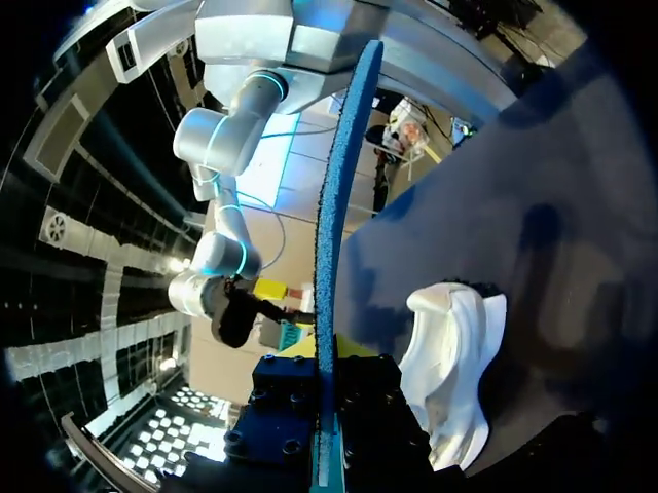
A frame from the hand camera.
The camera is separated from the insole at <332, 205> by seven centimetres.
Between the spot at pixel <173, 160> and the spot at pixel <454, 340>, the distance is six hundred ninety-four centimetres.
In this photo, of the spot at pixel <281, 361> and the spot at pixel <167, 239>, the one closer to the camera is the spot at pixel <281, 361>.
The insole at <332, 205> lies at a distance from the spot at pixel <281, 361> of about six centimetres.
From the viewpoint of this photo, the spot at pixel <454, 340> is seventeen centimetres away.
The spot at pixel <307, 138> and the spot at pixel <464, 328> are two hundred seventy-four centimetres apart.
From the look of it, the spot at pixel <173, 160> is four hundred sixty-eight centimetres from the camera.
